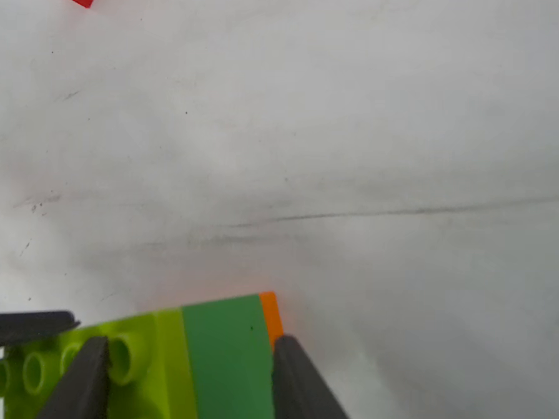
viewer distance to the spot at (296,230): 6 in
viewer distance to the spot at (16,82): 9 in
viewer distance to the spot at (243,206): 6 in
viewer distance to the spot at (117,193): 7 in
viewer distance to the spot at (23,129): 9 in
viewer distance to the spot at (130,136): 7 in
